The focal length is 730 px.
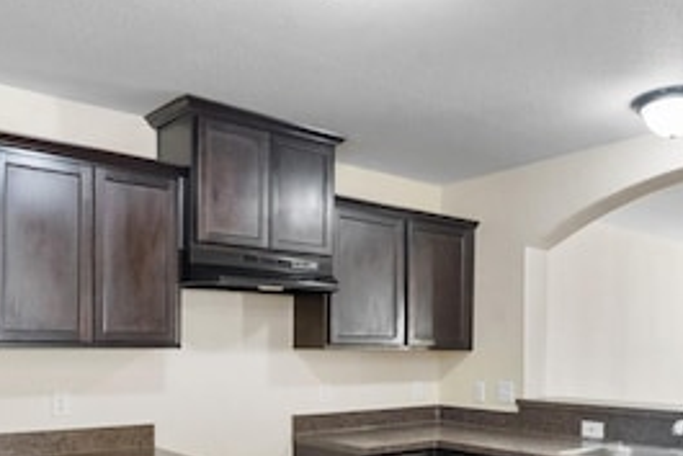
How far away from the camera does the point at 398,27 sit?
2.66 metres

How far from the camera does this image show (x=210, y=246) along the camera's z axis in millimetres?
3374

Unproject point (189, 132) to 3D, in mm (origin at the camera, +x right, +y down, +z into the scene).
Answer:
(-658, -394, 3419)

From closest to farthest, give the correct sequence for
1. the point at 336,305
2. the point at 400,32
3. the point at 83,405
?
the point at 400,32, the point at 83,405, the point at 336,305

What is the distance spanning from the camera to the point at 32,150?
10.1 feet

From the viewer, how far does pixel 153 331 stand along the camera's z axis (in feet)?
10.5

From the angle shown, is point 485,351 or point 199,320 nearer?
point 199,320

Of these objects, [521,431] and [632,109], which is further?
[521,431]

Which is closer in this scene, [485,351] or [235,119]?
[235,119]

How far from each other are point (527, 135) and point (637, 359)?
338cm

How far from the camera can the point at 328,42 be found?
2806 mm

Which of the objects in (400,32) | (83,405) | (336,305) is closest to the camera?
(400,32)

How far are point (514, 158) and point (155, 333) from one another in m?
2.24

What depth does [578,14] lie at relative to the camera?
99.4 inches

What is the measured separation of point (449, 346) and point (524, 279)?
615 mm

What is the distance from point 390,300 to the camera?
416 cm

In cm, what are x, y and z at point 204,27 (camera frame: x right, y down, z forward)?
(-46, -67, 273)

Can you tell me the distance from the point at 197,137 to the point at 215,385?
1.25 meters

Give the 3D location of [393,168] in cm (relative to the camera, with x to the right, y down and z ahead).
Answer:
(33, -33, 452)

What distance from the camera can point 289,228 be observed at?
3619 mm

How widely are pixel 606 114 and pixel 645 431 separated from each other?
1.59 metres

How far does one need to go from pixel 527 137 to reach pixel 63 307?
2387mm

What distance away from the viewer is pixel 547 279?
4508 millimetres
